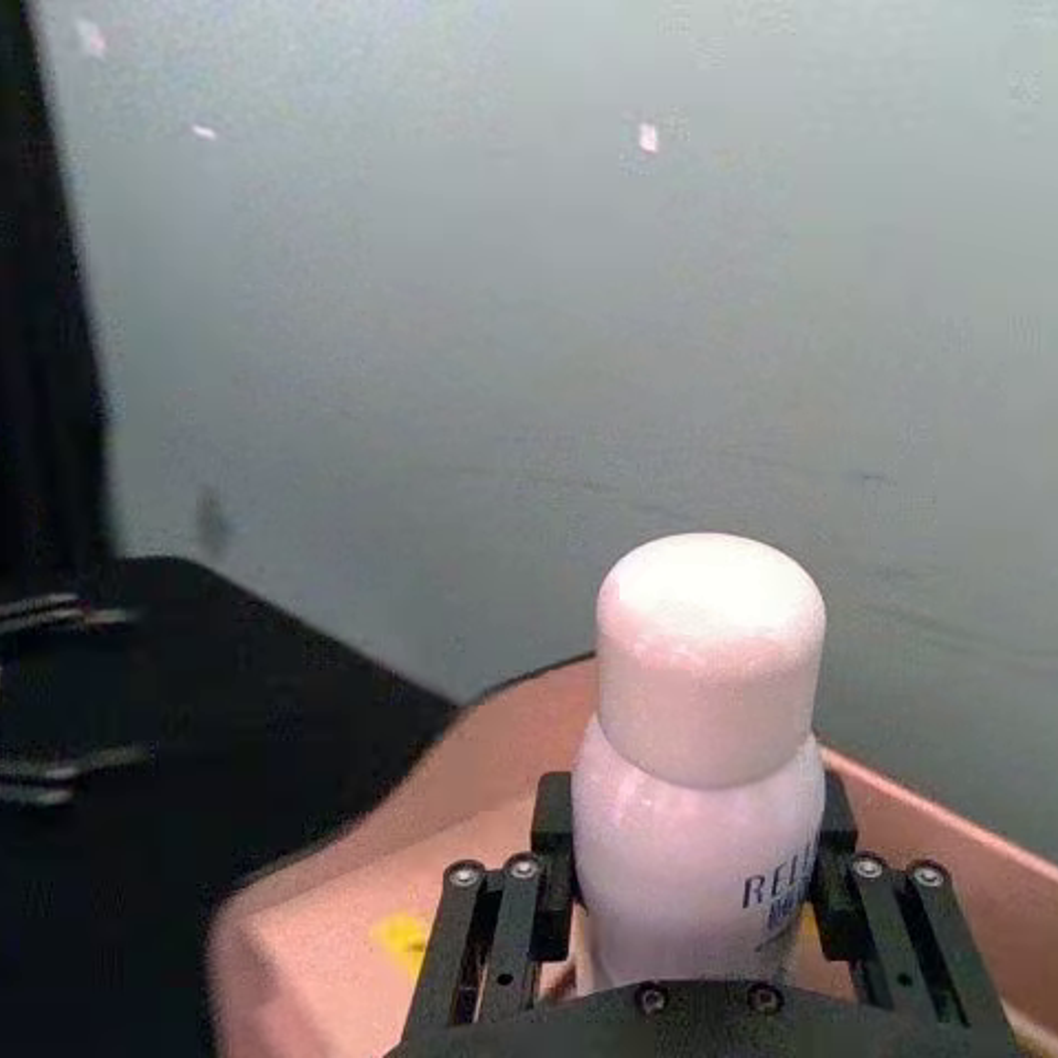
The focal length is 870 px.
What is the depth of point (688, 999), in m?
0.101
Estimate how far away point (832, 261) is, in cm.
37.4
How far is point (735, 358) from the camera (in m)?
0.415
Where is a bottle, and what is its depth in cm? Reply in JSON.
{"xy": [695, 776], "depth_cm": 12.3}
